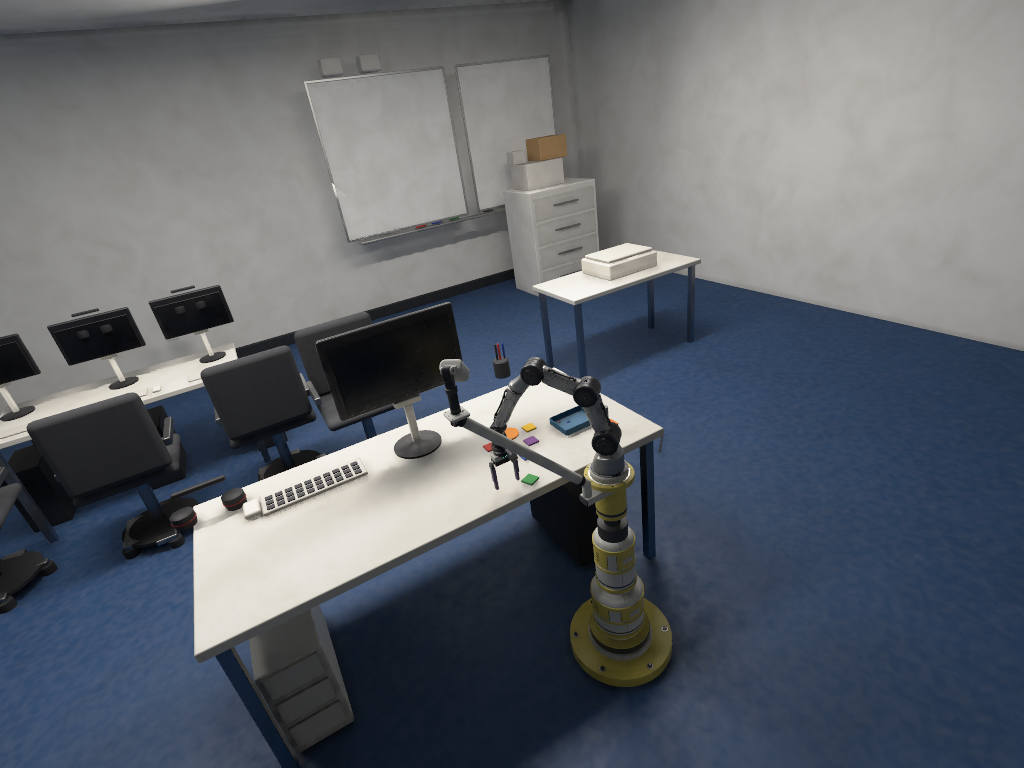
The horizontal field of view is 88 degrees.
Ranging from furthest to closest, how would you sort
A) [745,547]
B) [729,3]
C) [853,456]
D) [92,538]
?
[729,3] > [92,538] > [853,456] > [745,547]

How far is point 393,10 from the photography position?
574.7 centimetres

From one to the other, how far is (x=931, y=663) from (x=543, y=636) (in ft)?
4.821

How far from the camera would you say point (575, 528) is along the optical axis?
251.3cm

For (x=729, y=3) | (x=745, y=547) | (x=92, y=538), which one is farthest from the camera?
(x=729, y=3)

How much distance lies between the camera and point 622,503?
1.853 meters

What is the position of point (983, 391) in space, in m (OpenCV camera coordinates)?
(3.088, 0.049, 3.461)

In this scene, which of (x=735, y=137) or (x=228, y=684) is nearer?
(x=228, y=684)

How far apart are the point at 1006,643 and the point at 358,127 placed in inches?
246.31

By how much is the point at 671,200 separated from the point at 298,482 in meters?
5.517

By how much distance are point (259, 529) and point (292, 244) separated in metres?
4.791

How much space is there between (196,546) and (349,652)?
83.6cm

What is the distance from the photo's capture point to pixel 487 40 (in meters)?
6.331

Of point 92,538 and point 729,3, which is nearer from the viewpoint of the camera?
point 92,538

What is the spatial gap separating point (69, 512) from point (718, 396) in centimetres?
458.6

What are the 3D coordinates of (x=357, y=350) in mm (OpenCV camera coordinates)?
(-614, -133, 2102)

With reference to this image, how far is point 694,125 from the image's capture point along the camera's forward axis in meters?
5.620

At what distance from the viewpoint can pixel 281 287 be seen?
20.105ft

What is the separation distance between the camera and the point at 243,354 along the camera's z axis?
19.612ft

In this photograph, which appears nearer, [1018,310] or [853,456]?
[853,456]

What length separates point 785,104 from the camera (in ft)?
15.483

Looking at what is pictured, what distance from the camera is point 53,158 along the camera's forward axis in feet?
15.813

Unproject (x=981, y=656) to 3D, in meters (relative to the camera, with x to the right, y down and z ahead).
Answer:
(1.753, 1.018, 1.974)
